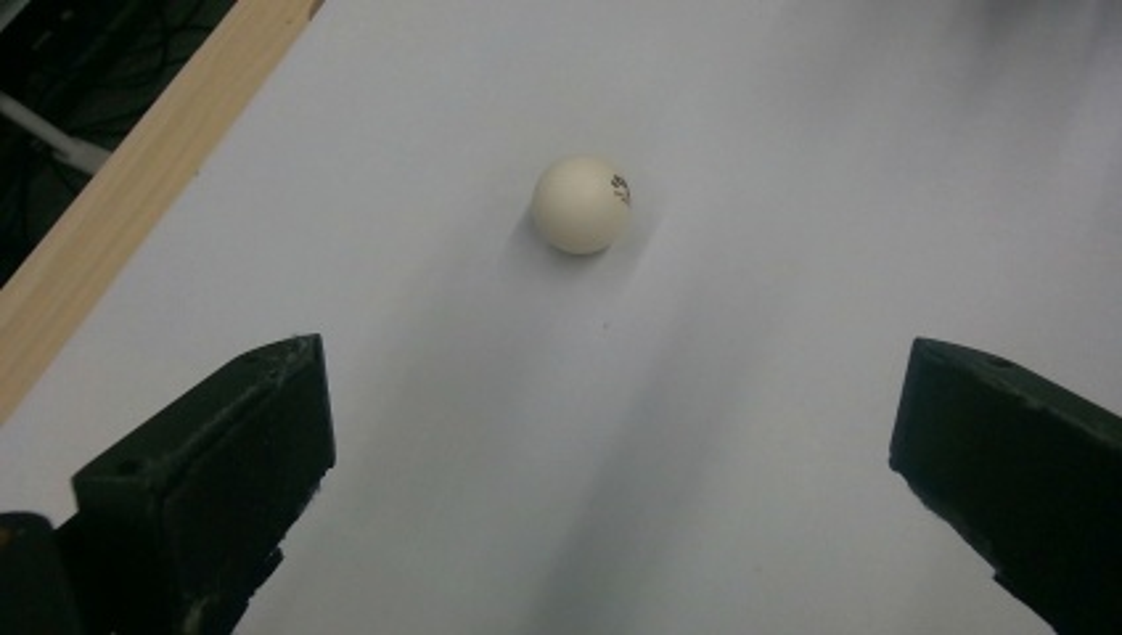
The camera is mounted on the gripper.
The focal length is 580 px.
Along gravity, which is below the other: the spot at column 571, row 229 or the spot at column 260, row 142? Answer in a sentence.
The spot at column 260, row 142 is lower.
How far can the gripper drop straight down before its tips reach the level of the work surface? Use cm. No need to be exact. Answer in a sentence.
The drop is 12 cm.
